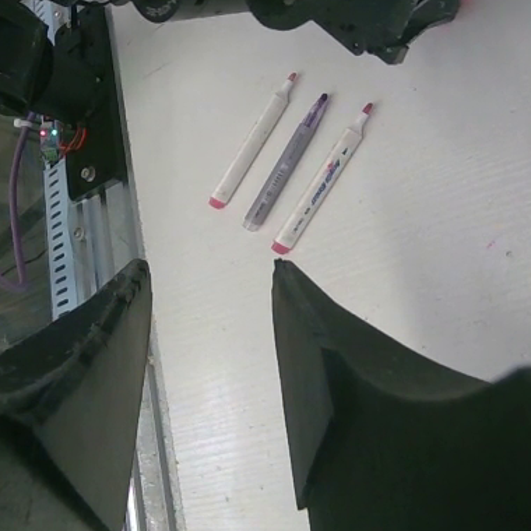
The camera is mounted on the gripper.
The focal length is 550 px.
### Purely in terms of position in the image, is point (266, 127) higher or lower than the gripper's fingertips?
In the image, point (266, 127) appears higher than the gripper's fingertips.

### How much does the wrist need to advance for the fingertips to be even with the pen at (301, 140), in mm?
184 mm in the pointing direction.

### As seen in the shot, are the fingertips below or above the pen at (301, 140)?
In the shot, the fingertips are below the pen at (301, 140).

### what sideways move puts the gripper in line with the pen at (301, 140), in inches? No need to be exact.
Approximately 2 in right.

